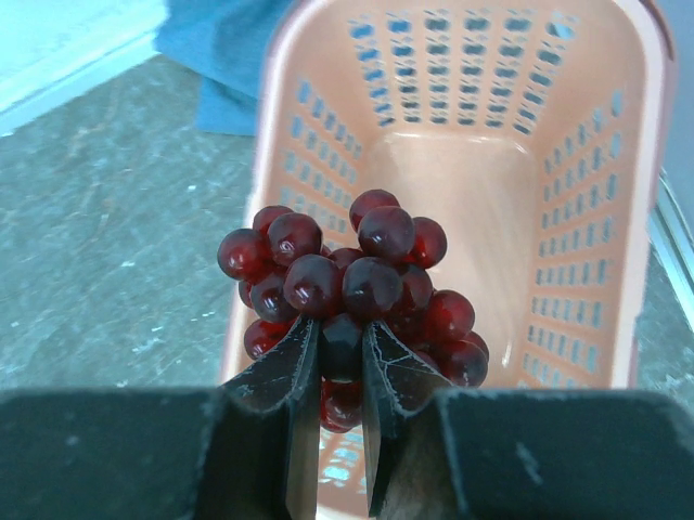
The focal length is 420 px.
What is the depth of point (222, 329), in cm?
41.6
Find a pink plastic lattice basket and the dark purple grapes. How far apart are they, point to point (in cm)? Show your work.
Pink plastic lattice basket: at (606, 217), depth ≈ 21.5 cm
Dark purple grapes: at (374, 282), depth ≈ 12.0 cm
Offset across the image ≈ 12.9 cm
Depth offset = 21.5 - 12.0 = 9.5 cm
Distance = sqrt(offset across the image^2 + depth offset^2) = sqrt(12.9^2 + 9.5^2) = 16.0 cm
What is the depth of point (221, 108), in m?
0.421
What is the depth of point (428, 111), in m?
0.342
